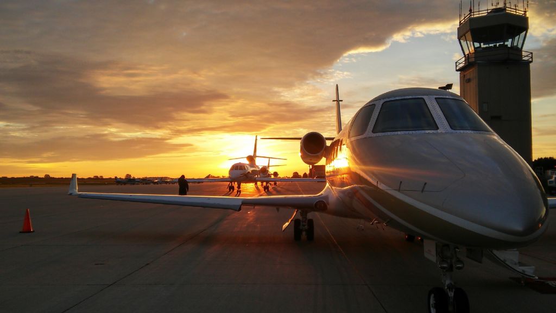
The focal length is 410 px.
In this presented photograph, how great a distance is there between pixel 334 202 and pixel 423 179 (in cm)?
431

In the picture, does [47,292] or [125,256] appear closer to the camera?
[47,292]

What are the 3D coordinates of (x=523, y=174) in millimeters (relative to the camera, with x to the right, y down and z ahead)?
(2409, 173, 4016)

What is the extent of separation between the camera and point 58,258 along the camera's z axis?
8.12 metres

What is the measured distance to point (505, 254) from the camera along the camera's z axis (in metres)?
5.04

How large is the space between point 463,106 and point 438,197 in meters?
2.27

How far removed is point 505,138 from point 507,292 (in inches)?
1004

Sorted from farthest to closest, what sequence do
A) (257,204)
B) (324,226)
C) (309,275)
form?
(324,226), (257,204), (309,275)

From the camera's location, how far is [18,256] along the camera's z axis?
8.30 meters

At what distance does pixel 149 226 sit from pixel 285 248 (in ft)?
19.9

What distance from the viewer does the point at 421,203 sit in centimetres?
406

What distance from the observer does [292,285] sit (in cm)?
612

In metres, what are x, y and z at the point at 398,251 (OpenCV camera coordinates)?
(2.65, 2.08, 8.97)

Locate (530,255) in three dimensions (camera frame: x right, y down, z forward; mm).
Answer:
(5248, 2046, 8484)

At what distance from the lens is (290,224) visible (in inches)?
559

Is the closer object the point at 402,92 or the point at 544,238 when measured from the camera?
the point at 402,92

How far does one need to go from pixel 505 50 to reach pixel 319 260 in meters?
26.1

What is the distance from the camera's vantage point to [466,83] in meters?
30.0

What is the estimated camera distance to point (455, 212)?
3.70m

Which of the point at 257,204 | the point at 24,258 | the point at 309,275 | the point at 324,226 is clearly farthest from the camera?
the point at 324,226

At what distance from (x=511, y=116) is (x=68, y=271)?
2892 cm

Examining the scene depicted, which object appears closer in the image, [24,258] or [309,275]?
[309,275]

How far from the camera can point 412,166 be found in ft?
14.5
